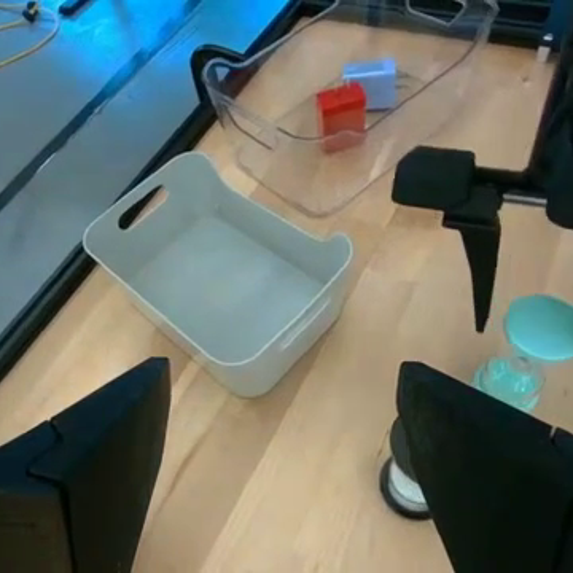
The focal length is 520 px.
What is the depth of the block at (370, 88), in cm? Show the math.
True span ≈ 5.0 cm
Endpoints: (368, 60), (373, 109)
Apparent span = √((373 - 368)² + (109 - 60)²) = 49 px
Depth = focal length · true span / apparent span = 520 · 5.0 / 49 = 53.1 cm
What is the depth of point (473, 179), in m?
0.274
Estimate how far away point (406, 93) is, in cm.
58.4
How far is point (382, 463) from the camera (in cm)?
36.8
